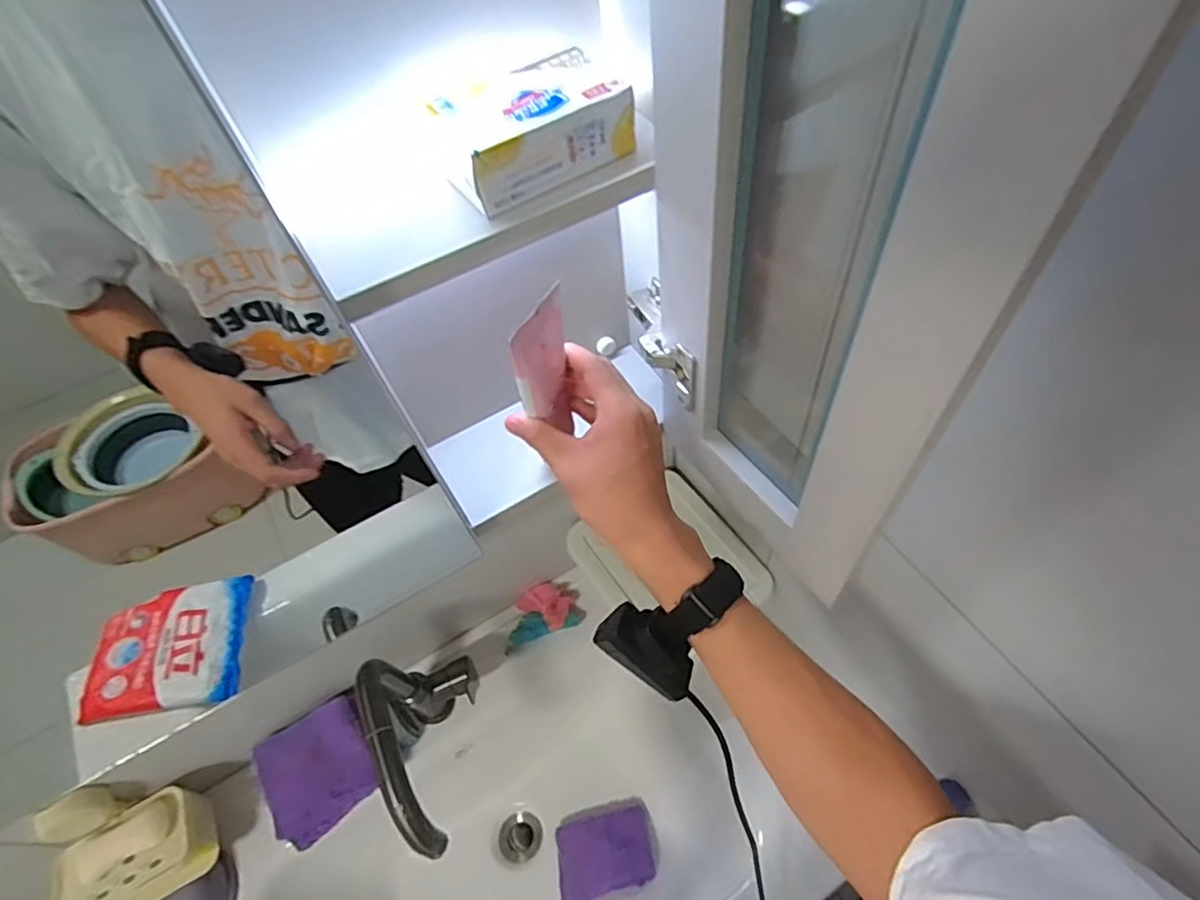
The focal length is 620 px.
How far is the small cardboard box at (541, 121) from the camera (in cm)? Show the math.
Edges: (440, 162), (629, 83)
Actual size ≈ 11.1 cm
Size in the image = √((629 − 440)² + (162 − 83)²) = 205 px
Distance from the camera = focal length × actual size / size in the image = 620 × 11.1 / 205 = 33.6 cm
